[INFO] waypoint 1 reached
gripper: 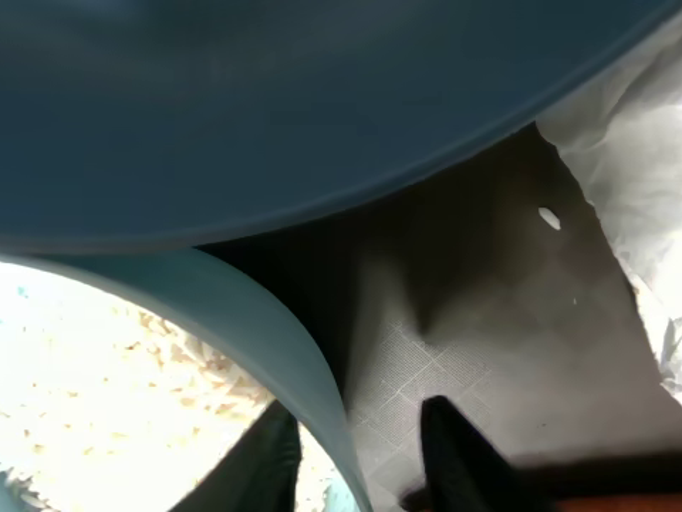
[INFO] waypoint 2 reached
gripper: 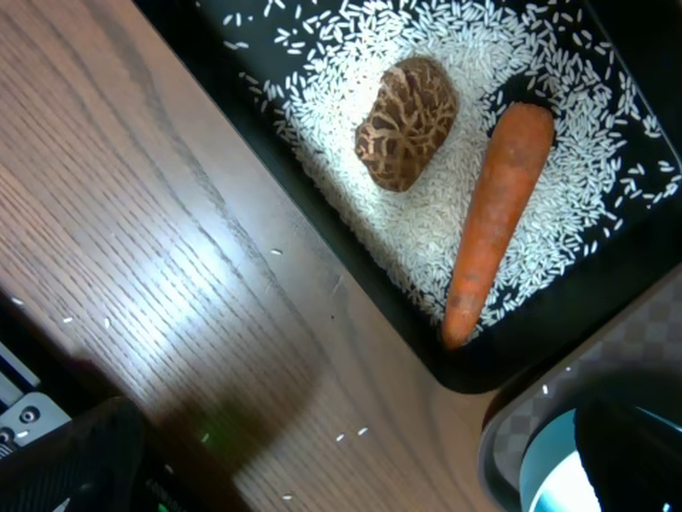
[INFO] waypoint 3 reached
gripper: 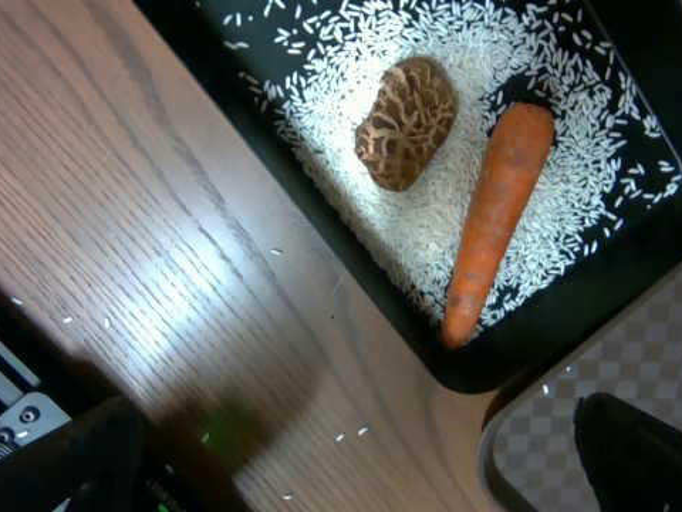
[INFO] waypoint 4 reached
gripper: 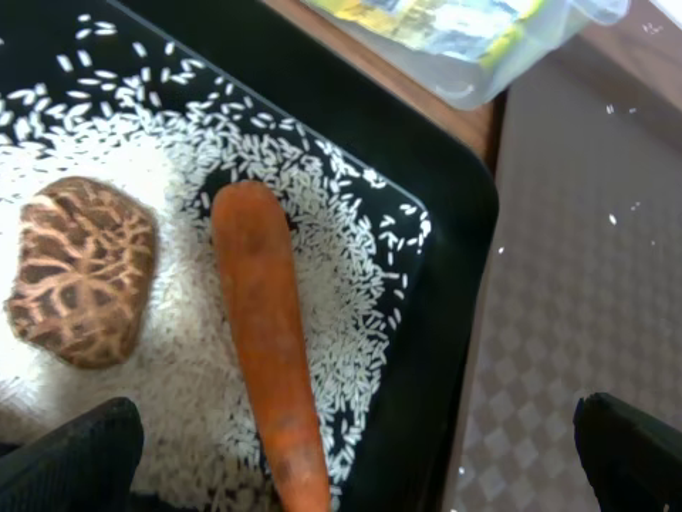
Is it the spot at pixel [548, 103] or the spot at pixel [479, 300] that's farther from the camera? spot at pixel [548, 103]
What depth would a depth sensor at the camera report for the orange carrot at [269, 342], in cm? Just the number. 16.6
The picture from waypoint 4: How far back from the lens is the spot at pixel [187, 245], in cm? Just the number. 18.6
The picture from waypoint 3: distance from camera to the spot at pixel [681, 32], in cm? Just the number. 20.0
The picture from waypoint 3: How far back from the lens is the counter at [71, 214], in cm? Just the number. 26.1
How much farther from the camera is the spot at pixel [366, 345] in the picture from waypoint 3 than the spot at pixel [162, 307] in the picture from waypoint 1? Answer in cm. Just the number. 21.1
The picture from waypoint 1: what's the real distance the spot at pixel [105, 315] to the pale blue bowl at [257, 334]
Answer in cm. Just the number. 4.6
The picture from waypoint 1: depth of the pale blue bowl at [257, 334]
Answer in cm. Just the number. 7.6
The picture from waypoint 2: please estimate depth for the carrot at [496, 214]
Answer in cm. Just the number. 23.0
